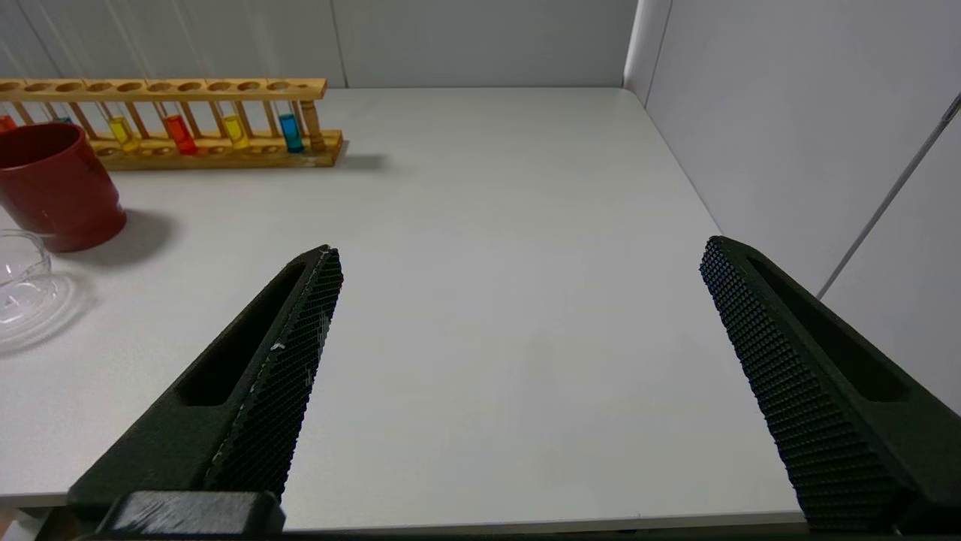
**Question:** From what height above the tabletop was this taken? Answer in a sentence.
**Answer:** The lens's height over the tabletop is 27.7 centimetres.

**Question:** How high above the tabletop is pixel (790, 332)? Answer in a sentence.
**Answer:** Measured up from the tabletop, pixel (790, 332) is at 20.9 centimetres.

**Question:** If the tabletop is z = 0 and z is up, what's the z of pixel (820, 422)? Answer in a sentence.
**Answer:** Measured up from the tabletop, pixel (820, 422) is at 20.5 centimetres.

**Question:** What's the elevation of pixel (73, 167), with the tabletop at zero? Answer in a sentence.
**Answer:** Measured up from the tabletop, pixel (73, 167) is at 7.5 centimetres.

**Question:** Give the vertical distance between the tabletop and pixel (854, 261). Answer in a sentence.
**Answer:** Pixel (854, 261) is 7.7 centimetres above the tabletop.

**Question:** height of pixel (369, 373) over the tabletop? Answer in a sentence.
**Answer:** Measured up from the tabletop, pixel (369, 373) is at 0.0 centimetres.

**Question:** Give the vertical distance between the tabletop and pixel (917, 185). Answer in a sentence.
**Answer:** Relative to the tabletop, the height of pixel (917, 185) is 13.7 centimetres.

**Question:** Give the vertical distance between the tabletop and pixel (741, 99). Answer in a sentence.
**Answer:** Measured up from the tabletop, pixel (741, 99) is at 10.5 centimetres.

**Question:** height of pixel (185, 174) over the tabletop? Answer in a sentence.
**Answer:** Pixel (185, 174) is 0.0 centimetres above the tabletop.

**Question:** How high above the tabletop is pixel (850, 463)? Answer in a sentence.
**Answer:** Relative to the tabletop, the height of pixel (850, 463) is 20.6 centimetres.

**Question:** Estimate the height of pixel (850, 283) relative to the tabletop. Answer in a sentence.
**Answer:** Measured up from the tabletop, pixel (850, 283) is at 6.4 centimetres.

